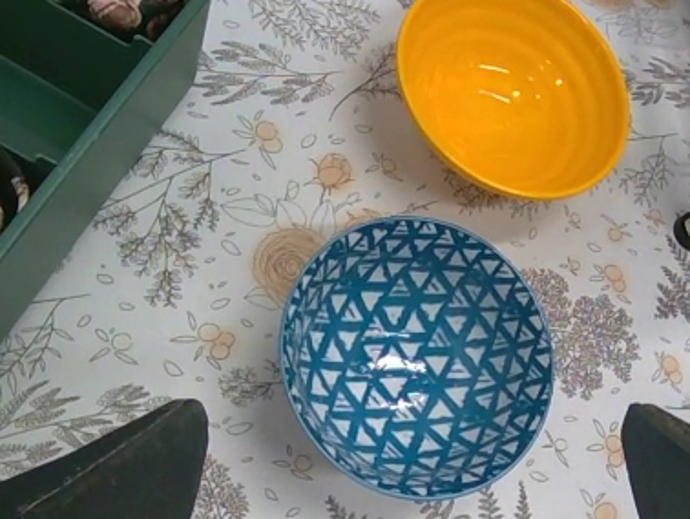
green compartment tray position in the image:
(90, 159)
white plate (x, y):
can't see any white plate
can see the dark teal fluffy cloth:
no
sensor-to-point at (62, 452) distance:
0.297 meters
